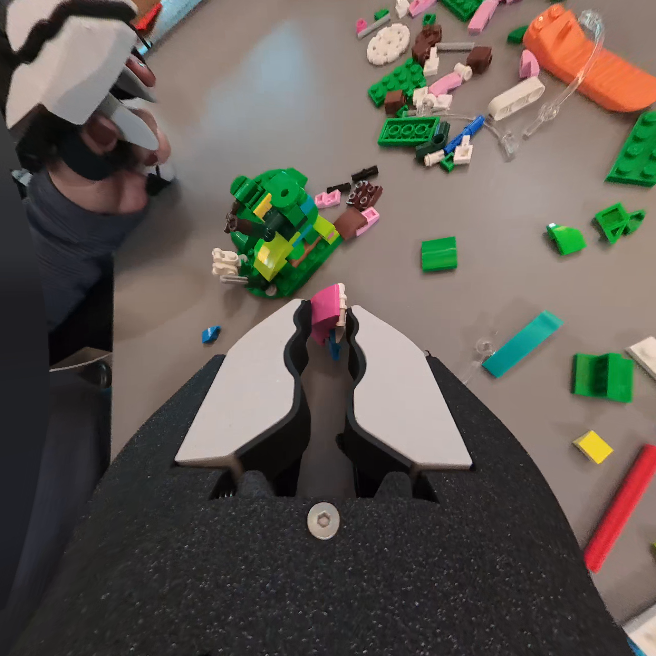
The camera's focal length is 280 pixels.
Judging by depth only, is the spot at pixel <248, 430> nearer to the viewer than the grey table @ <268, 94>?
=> Yes
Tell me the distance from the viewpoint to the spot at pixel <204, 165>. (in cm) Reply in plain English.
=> Close to 24.2 cm.
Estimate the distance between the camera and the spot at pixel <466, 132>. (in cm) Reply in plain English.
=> 14.8 cm from the camera.
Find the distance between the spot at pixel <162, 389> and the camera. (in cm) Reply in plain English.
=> Around 19.8 cm.
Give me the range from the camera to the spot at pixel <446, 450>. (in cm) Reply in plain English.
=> 6.5 cm or so.
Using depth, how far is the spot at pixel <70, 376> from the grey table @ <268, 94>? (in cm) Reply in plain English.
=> They're about 36.3 cm apart.
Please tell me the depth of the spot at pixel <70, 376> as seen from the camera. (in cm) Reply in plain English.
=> The depth is 32.0 cm.
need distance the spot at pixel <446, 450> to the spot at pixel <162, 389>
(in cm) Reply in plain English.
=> Just about 19.8 cm.
